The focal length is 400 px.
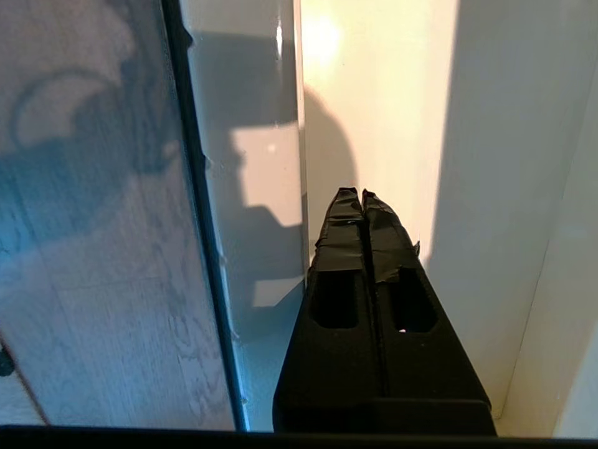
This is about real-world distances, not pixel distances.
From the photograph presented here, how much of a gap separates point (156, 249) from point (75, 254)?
0.10m

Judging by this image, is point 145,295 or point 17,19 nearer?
point 17,19

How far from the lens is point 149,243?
1.750 ft

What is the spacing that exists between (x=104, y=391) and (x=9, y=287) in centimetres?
21.3

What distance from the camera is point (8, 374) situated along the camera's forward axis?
1.874ft

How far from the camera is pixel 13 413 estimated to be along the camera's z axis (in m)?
0.60

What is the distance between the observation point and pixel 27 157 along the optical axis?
18.18 inches

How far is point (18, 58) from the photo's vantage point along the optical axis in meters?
0.42

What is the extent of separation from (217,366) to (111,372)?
0.15 meters

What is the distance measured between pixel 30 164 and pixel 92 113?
93 millimetres

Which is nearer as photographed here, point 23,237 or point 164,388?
point 23,237

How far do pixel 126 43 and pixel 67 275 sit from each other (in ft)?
0.99

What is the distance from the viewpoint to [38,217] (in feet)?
1.62

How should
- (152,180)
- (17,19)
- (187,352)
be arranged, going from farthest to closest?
1. (187,352)
2. (152,180)
3. (17,19)

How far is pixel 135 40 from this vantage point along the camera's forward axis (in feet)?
1.41

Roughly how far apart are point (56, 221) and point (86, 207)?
0.129ft

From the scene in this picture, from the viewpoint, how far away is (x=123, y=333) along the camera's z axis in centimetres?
58.6

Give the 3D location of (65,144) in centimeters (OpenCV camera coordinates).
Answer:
(-26.2, -9.0, 46.3)

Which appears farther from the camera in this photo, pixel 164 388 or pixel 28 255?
pixel 164 388

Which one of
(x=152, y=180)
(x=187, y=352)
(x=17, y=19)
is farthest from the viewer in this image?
(x=187, y=352)

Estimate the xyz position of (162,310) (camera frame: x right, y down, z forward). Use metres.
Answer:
(-0.195, 0.123, 0.581)

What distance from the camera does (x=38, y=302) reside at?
0.54 m

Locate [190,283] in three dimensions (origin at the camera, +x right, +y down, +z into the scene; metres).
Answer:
(-0.151, 0.083, 0.571)
